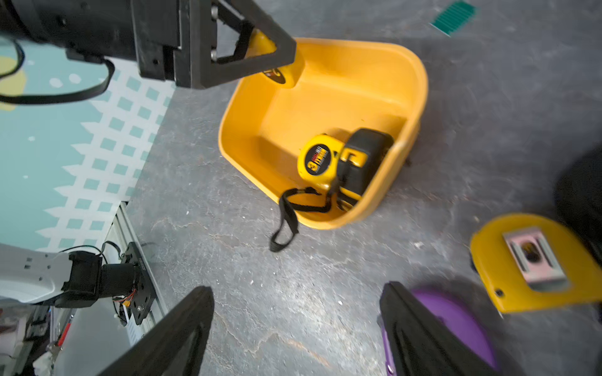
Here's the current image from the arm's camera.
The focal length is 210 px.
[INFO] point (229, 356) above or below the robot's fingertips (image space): below
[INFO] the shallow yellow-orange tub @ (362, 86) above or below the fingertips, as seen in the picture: above
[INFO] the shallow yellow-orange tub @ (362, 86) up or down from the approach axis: up
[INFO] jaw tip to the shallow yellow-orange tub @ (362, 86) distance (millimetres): 241
